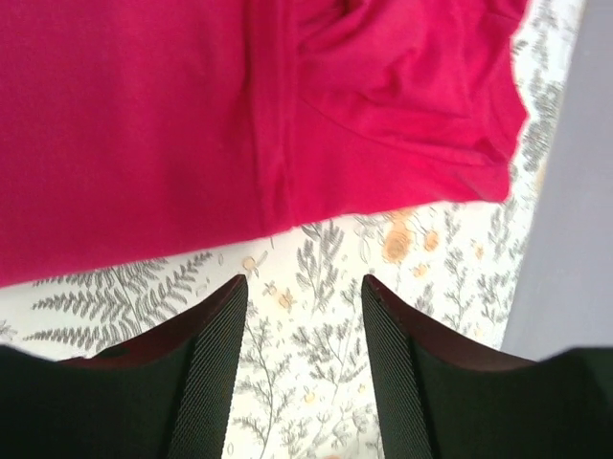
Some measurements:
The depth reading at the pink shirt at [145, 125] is 183mm.
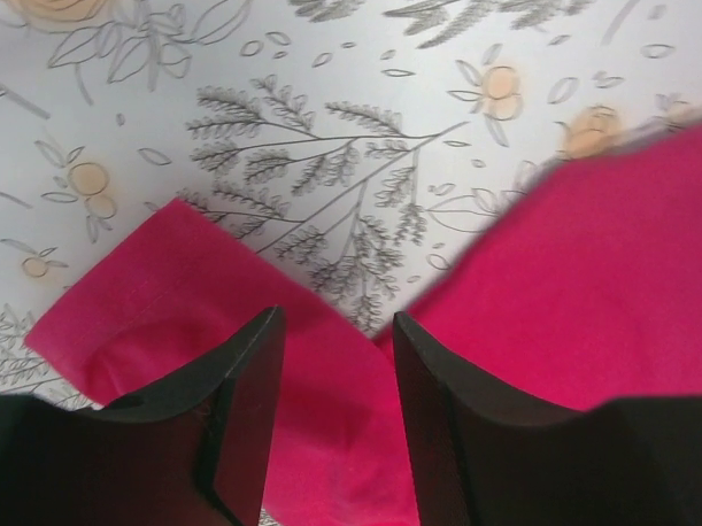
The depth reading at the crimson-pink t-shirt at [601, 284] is 177mm.
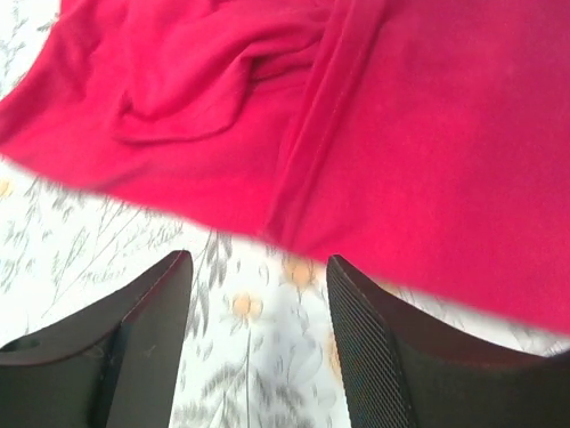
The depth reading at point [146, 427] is 94mm.
